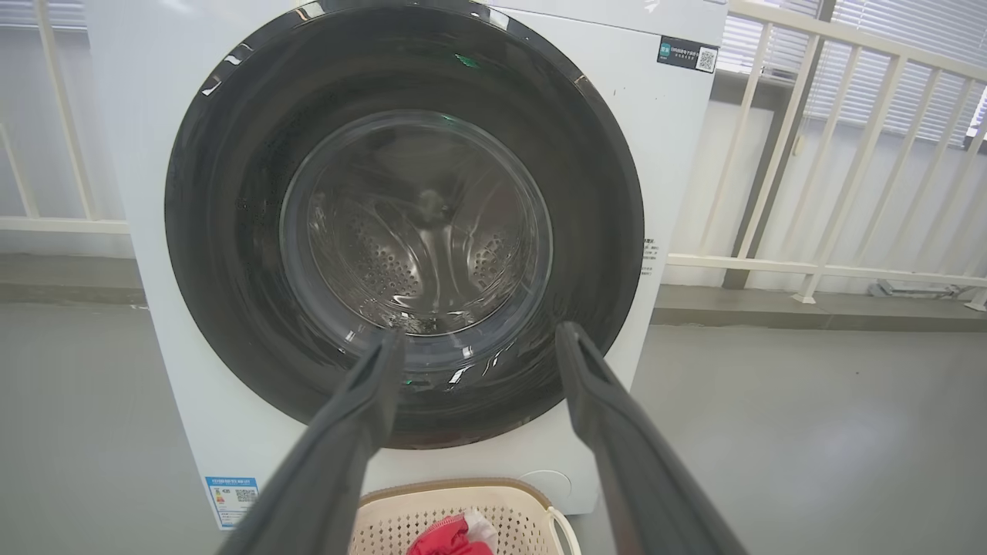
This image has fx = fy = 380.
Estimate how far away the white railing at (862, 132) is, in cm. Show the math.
Physical size ≈ 83.5 cm
Edge pixels: (828, 275), (886, 39)
Size in the image = √((886 − 828)² + (275 − 39)²) = 243 px
Distance = focal length × physical size ÷ size in the image = 380 × 83.5 ÷ 243 = 130.6 cm
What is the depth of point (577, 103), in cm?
34.4
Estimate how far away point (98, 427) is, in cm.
70.0
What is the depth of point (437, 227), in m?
0.45
